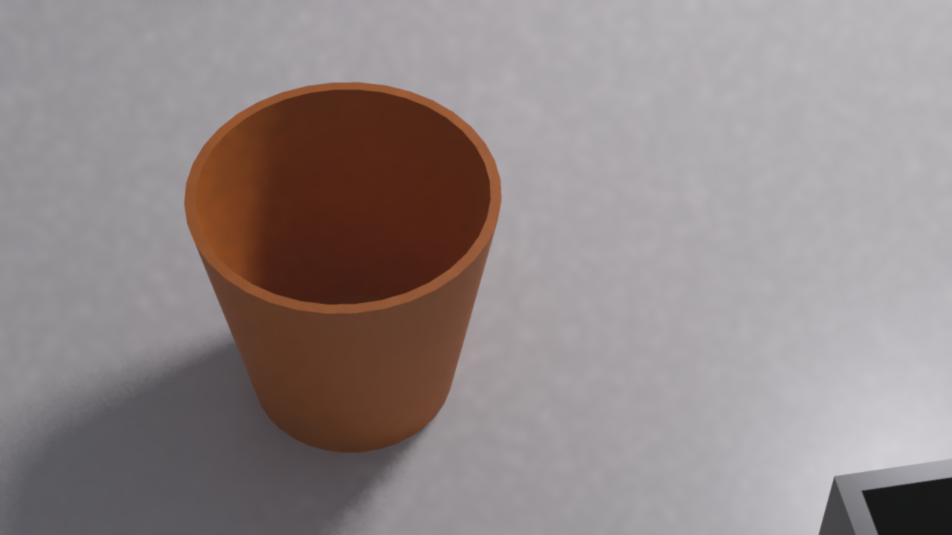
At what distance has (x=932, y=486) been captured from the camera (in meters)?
0.475

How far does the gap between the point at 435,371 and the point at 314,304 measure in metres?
0.059

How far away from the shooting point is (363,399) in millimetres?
540

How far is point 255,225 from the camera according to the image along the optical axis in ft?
1.857

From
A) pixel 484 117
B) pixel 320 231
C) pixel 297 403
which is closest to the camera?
pixel 297 403

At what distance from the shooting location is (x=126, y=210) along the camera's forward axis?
2.063ft

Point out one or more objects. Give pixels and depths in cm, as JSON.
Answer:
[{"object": "cup", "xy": [346, 237], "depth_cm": 58.7}]

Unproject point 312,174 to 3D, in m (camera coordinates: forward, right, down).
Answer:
(0.570, -0.048, -0.027)

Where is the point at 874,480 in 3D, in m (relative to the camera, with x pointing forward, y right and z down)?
(0.472, 0.097, 0.052)

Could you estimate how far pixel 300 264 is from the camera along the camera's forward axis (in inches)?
23.14

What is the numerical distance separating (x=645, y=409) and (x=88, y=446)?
0.165 metres

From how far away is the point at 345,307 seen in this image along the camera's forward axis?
0.500 meters

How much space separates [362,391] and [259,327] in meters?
0.037

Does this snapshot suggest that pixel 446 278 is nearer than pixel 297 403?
Yes

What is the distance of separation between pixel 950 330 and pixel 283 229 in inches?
8.21

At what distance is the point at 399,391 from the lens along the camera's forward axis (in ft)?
1.779

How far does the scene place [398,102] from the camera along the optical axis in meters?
0.553

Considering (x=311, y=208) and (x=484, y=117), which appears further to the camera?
(x=484, y=117)
